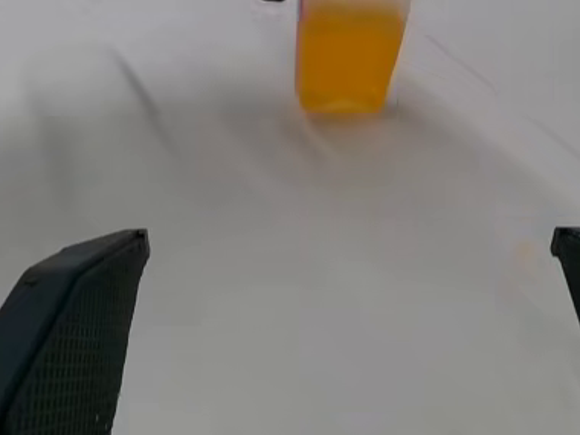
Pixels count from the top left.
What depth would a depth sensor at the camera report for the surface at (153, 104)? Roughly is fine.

Approximately 38cm.

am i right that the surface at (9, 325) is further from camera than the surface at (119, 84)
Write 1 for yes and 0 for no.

0

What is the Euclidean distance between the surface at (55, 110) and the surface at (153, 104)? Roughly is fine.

Approximately 6cm.

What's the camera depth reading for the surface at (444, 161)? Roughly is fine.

Approximately 35cm.

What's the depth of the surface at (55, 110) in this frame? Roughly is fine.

Approximately 37cm.

